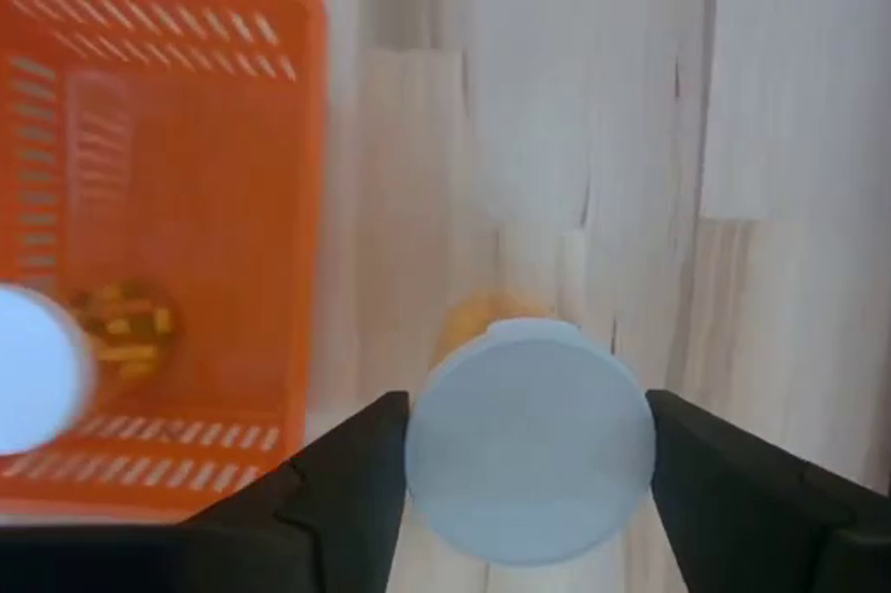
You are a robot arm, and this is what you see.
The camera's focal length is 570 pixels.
What horizontal-and-vertical displacement aligns the gripper with the orange basket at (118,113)? Answer in a sentence.
Move 136 mm to the left and 53 mm up.

How far must you still advance to be level with the orange basket? Tell me briefly.
Still 115 mm.

Looking at this photo, what's the depth of the white cap at (531,436)? Answer in a sentence.
That's 97 mm.

